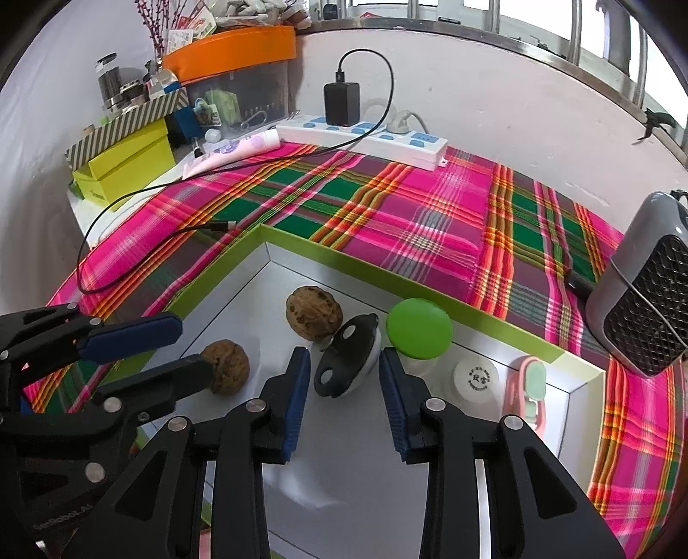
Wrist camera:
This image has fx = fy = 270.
Could you estimate how much farther the surface at [348, 159] is from the camera than the surface at [282, 276]?
A: 124 millimetres B: 505 millimetres C: 250 millimetres
Answer: A
How far is the surface at [211, 340] from me, looking through this camera?
A: 150 millimetres B: 299 millimetres
Answer: A
Which one is more distant from the lens: the surface at [277, 103] or the surface at [198, 287]?
A: the surface at [198, 287] B: the surface at [277, 103]
Answer: B
the depth at the surface at [392, 213]?
A: 227 millimetres B: 136 millimetres
Answer: A
Estimate the true distance between the surface at [198, 287] and the surface at [282, 276].
A: 61 millimetres B: 32 millimetres
Answer: A
Estimate the distance between the camera and the surface at [474, 207].
A: 350 millimetres B: 509 millimetres C: 240 millimetres D: 165 millimetres
Answer: C
